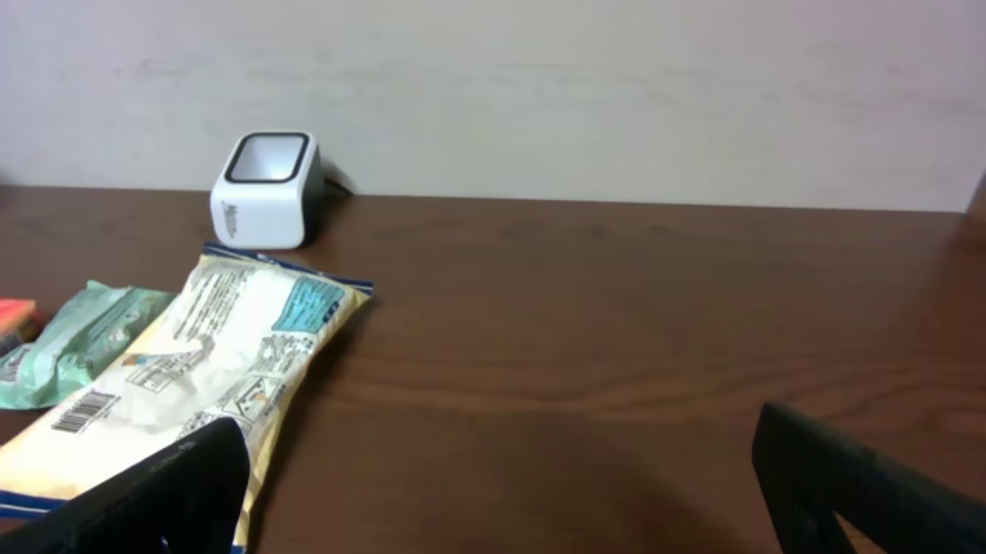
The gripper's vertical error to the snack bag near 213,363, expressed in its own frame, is 104 mm down.
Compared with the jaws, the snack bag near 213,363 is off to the left.
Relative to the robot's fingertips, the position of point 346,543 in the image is lower.
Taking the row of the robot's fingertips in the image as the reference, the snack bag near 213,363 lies above it.
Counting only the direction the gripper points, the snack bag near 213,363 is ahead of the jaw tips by 180 mm.
